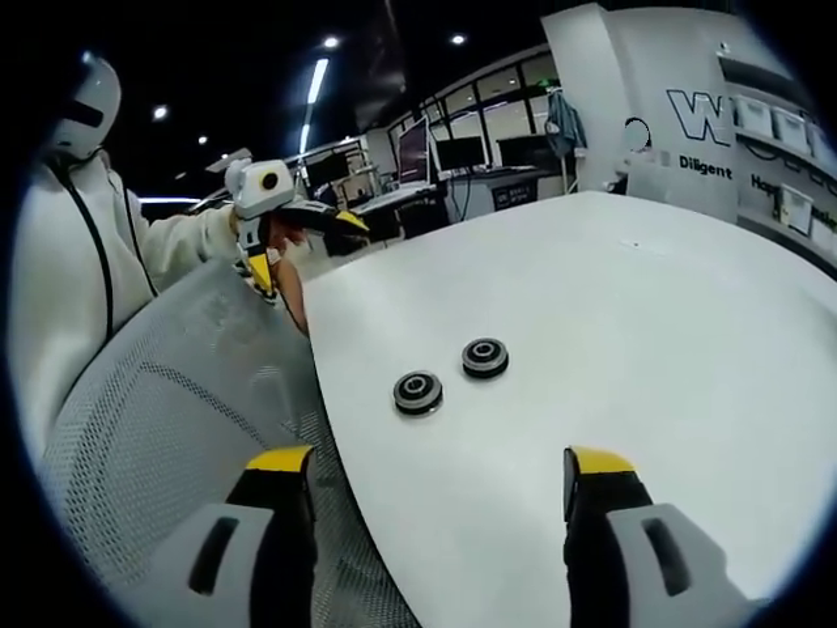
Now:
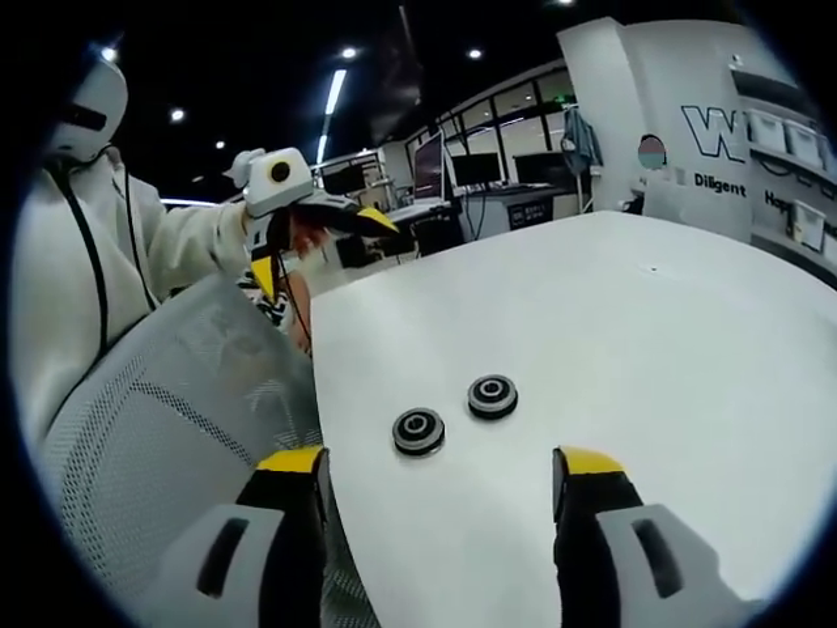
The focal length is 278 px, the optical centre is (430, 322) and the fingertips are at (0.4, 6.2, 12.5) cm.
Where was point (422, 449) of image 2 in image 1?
[421, 408]
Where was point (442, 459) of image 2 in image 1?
[441, 418]
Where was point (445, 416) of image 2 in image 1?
[441, 377]
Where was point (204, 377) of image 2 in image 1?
[210, 357]
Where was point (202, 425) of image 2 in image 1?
[210, 403]
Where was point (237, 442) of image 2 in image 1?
[245, 419]
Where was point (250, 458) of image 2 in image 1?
[257, 434]
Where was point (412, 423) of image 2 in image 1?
[411, 384]
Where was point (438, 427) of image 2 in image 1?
[436, 386]
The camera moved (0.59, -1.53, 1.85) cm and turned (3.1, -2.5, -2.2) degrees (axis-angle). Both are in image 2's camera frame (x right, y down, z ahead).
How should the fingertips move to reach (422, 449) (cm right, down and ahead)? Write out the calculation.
In image 1: (421, 408)
Lens distortion: too large to triangulate
Estimated depth ≈ 19.7 cm
Right of the camera ≈ -0.6 cm
Down from the camera ≈ 9.7 cm
From the fingertips = (right, down, depth) - fingertips = (-0.6, 9.7, 19.7) - (0.4, 6.2, 12.5) = (-1.0, 3.5, 7.2) cm
Between the fingers? no
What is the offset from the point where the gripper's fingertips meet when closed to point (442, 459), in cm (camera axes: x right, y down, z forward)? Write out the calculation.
In image 1: (441, 418)
Lens distortion: too large to triangulate
Estimated depth ≈ 19.9 cm
Right of the camera ≈ 1.0 cm
Down from the camera ≈ 10.8 cm
From the fingertips = (right, down, depth) - fingertips = (1.0, 10.8, 19.9) - (0.4, 6.2, 12.5) = (0.6, 4.6, 7.4) cm
Between the fingers? no
